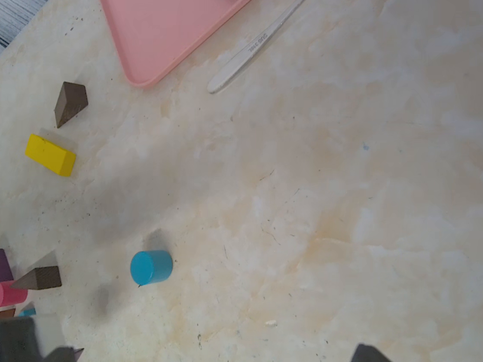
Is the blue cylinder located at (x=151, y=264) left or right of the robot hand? For alignment with the blue cylinder located at (x=151, y=264), the direction of travel is left.
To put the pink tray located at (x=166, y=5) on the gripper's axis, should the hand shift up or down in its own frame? In the gripper's frame, pointing straight at the pink tray located at (x=166, y=5) requires the gripper to move up.
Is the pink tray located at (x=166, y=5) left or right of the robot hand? For alignment with the pink tray located at (x=166, y=5), the direction of travel is left.
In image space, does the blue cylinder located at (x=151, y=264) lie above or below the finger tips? The blue cylinder located at (x=151, y=264) appears above the finger tips in the image.
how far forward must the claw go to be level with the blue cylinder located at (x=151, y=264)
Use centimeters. Counting only the direction the gripper points, the blue cylinder located at (x=151, y=264) is ahead of the jaw tips by 14.3 cm.
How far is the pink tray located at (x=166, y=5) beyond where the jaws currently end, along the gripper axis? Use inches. Along where the gripper points, the separation between its tips and the pink tray located at (x=166, y=5) is 12.2 in.
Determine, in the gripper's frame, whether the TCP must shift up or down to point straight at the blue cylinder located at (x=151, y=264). In gripper coordinates, the vertical direction toward the blue cylinder located at (x=151, y=264) is down.
